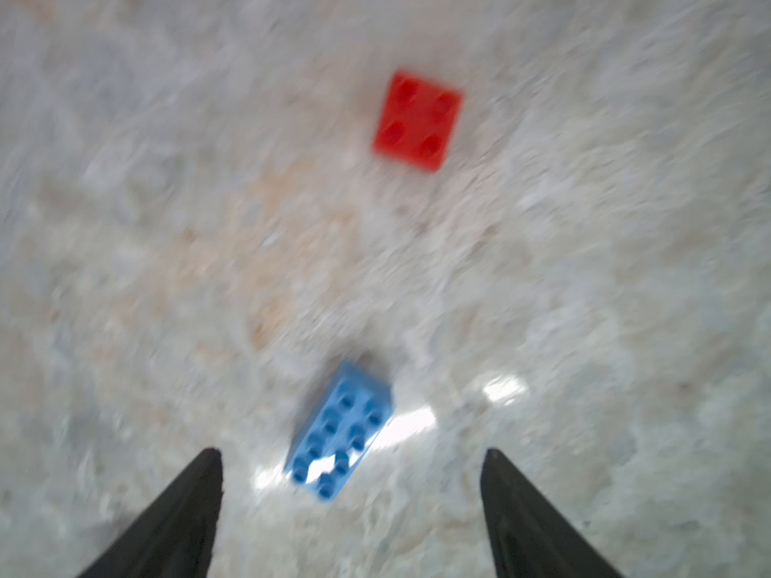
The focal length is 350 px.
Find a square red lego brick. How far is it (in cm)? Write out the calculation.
Pixel: (421, 111)
Opposite edges: (383, 110), (451, 131)
Size in the image = √((451 - 383)² + (131 - 110)²) = 71 px
Physical size ≈ 3.1 cm
Depth = focal length × physical size / size in the image = 350 × 3.1 / 71 = 15.3 cm
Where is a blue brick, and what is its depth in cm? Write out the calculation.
Pixel: (352, 412)
Opposite edges: (310, 415), (367, 449)
Size in the image = √((367 - 310)² + (449 - 415)²) = 66 px
Physical size ≈ 3.4 cm
Depth = focal length × physical size / size in the image = 350 × 3.4 / 66 = 18.0 cm
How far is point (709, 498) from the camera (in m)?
0.199
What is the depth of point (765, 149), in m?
0.162
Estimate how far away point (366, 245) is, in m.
0.181
